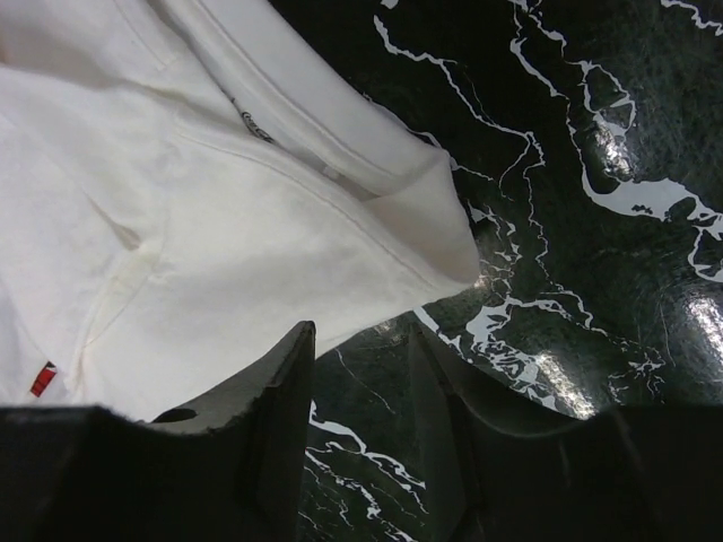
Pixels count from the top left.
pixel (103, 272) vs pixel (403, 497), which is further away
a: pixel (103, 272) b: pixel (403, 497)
b
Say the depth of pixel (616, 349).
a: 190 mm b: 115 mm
a
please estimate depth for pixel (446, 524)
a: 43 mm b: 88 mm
b
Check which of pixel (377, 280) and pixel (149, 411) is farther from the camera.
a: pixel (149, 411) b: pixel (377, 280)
a
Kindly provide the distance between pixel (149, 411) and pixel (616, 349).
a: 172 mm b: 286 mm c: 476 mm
b
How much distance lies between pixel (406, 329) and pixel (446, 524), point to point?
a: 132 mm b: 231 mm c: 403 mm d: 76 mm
a
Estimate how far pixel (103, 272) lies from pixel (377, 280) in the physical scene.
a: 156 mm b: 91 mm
a
